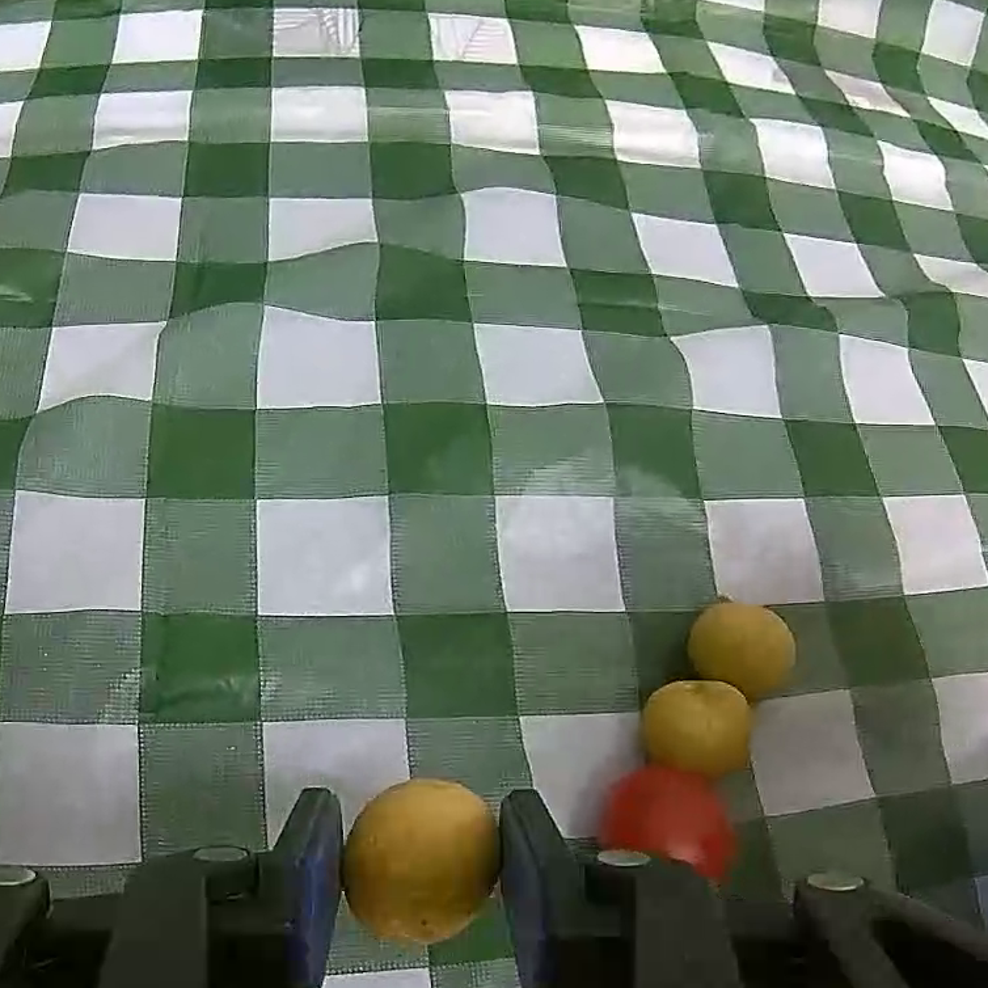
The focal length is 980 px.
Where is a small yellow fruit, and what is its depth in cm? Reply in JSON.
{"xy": [419, 858], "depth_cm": 13.3}
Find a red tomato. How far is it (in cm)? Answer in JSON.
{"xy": [666, 811], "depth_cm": 20.6}
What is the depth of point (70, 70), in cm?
31.4
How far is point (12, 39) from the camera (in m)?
0.32
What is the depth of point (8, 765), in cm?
20.0
